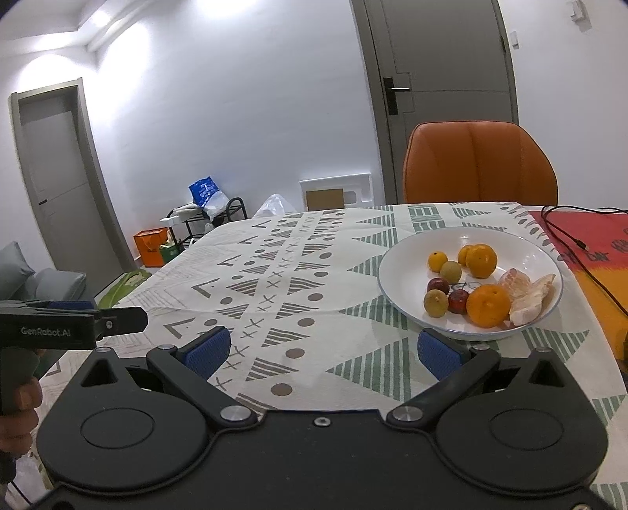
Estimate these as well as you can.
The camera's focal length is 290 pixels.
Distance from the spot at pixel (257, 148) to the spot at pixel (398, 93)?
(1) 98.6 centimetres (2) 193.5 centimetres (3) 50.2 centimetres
1
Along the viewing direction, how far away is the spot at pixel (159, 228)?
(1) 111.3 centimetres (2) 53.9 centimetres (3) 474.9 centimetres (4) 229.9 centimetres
4
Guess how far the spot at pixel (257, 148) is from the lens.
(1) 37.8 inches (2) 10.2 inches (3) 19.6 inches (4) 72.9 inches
4
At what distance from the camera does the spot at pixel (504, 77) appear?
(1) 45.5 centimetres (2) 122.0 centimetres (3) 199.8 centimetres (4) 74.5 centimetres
2
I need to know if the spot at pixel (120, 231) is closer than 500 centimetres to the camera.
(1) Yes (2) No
1
